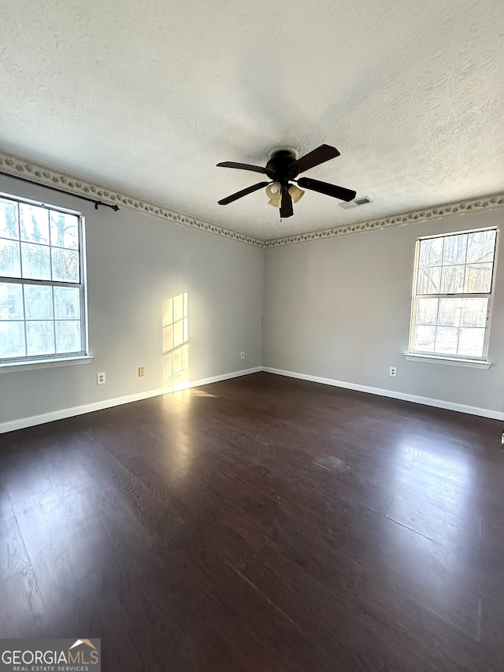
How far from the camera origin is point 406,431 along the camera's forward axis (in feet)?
8.91

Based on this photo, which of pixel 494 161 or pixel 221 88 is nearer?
pixel 221 88

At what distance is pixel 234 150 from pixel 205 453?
2526 millimetres

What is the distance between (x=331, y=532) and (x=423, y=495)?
75cm

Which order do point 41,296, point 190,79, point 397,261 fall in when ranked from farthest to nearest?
point 397,261 > point 41,296 > point 190,79

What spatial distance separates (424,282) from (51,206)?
441 cm

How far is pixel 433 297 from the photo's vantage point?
137 inches

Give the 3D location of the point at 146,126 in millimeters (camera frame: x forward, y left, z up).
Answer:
(1962, 771, 1525)

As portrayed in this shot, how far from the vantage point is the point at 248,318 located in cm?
498

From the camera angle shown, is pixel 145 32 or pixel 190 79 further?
pixel 190 79

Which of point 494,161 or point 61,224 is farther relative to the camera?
point 61,224

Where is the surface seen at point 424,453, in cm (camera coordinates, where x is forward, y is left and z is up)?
(230, -147, -100)

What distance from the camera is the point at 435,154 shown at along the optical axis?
7.32 feet

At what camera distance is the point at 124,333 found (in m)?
3.33

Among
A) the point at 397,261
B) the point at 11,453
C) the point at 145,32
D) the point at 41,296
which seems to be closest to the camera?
the point at 145,32

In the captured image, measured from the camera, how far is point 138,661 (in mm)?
905

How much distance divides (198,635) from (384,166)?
333cm

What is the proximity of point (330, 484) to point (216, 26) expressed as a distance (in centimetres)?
268

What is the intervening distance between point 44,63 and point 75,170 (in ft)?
4.42

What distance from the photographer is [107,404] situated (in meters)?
3.24

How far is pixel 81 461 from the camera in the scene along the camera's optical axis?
6.90 ft

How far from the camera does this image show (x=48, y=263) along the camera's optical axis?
278 cm

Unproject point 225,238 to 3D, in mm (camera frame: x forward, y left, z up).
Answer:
(4418, 433, 1601)
